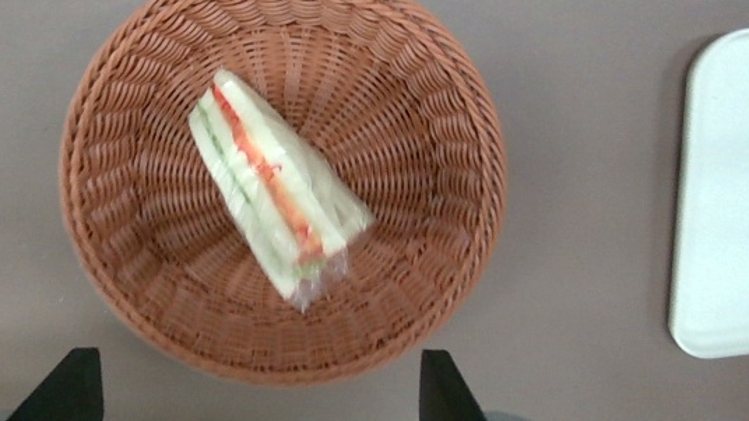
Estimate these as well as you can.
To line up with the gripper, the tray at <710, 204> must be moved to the left in this image.
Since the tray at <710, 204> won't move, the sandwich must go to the right in the image to meet it.
